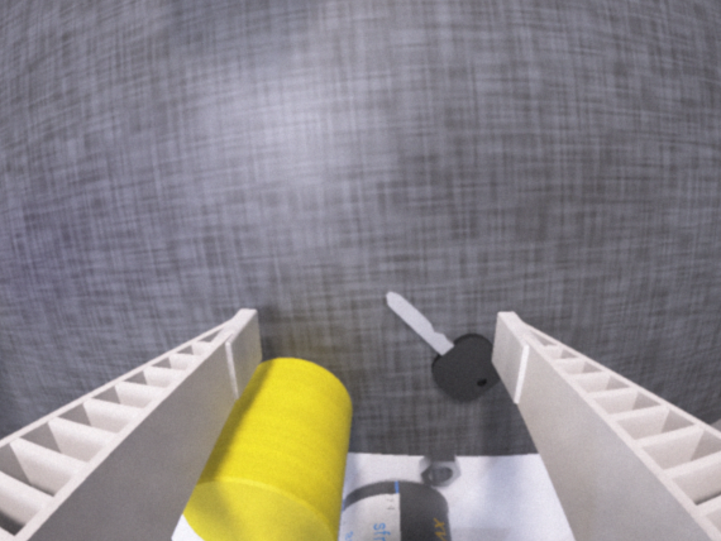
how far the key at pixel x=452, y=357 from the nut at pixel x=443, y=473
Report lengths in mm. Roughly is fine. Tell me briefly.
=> About 62 mm, straight-line.
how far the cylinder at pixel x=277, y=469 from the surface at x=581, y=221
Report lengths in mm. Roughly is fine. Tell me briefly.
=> About 126 mm, straight-line.
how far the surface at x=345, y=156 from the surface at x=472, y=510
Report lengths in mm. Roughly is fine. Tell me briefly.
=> About 177 mm, straight-line.
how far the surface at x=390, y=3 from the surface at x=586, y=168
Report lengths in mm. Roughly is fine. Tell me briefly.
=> About 87 mm, straight-line.
